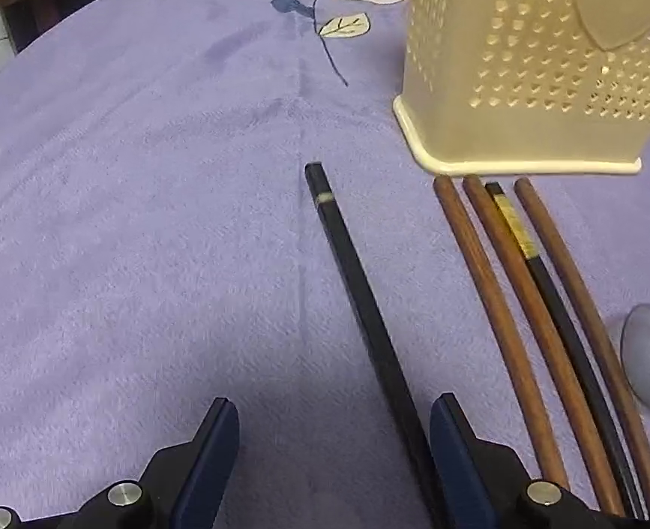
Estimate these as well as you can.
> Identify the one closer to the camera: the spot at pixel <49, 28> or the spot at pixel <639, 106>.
The spot at pixel <639, 106>.
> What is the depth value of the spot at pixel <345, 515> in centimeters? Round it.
Approximately 11 centimetres.
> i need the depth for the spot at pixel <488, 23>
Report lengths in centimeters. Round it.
Approximately 13 centimetres.
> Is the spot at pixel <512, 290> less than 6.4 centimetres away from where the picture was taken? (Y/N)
N.
